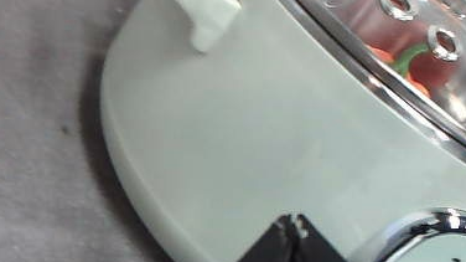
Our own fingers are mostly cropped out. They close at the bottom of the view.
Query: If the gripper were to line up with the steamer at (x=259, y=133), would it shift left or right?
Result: left
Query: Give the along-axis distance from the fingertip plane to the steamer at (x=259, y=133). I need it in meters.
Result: around 0.084 m
